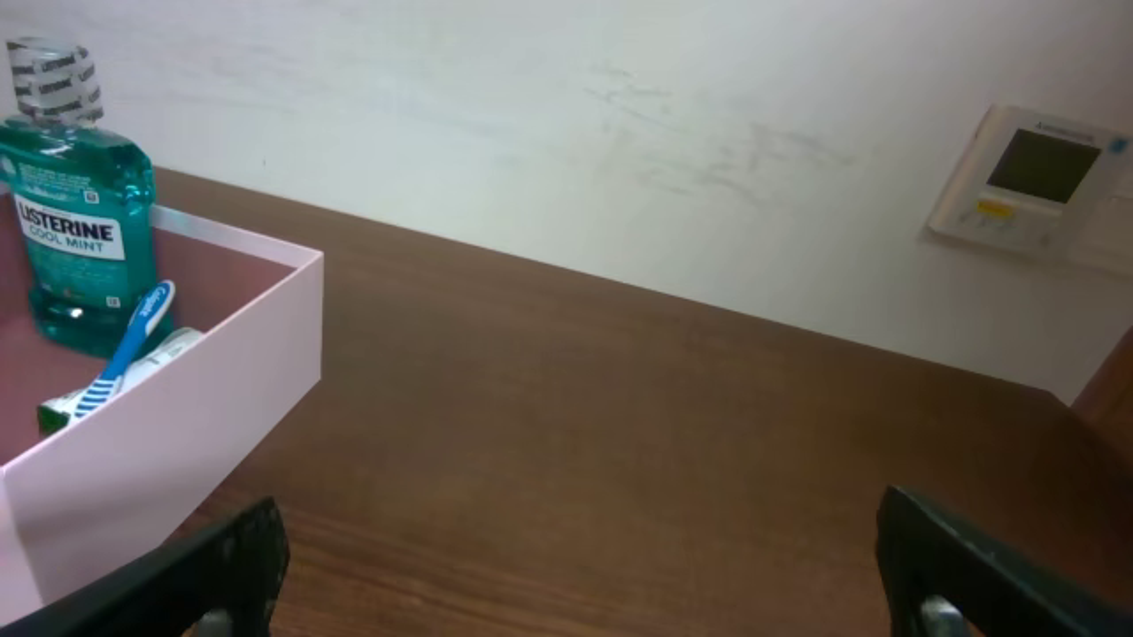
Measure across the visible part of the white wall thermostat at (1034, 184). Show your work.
Actual span ≈ 14.4 cm
Edge pixels: (958, 165), (1105, 202)
Span in the image = sqrt((1105 - 958)^2 + (202 - 165)^2) = 152 px
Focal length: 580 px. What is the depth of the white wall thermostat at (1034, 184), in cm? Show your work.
Depth = focal length * actual span / span in the image = 580 * 14.4 / 152 = 54.9 cm
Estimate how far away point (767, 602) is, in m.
0.302
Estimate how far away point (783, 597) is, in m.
0.308
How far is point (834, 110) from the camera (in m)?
0.531
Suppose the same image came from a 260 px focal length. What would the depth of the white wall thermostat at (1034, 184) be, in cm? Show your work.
Depth = focal length * actual span / span in the image = 260 * 14.4 / 152 = 24.6 cm
